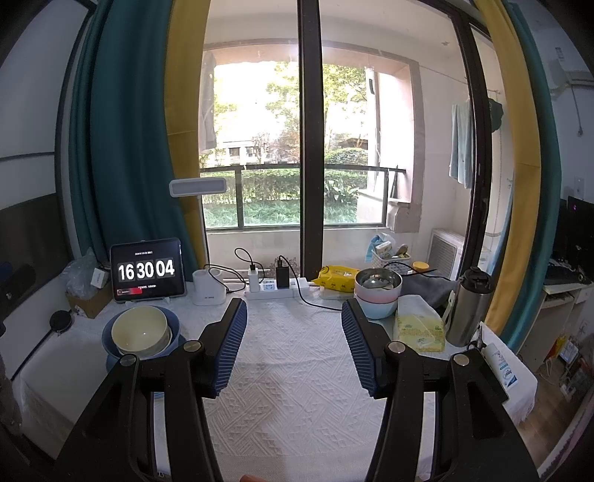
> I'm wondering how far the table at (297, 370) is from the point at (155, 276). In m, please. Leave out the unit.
0.489
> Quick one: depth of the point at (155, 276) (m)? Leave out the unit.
0.591
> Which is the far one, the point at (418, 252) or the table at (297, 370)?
point at (418, 252)
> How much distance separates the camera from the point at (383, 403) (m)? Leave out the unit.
0.293
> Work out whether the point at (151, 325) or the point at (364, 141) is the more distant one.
point at (364, 141)
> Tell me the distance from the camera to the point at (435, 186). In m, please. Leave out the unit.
2.083
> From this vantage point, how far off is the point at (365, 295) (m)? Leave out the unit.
0.493
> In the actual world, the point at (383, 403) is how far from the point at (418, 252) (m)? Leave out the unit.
2.388
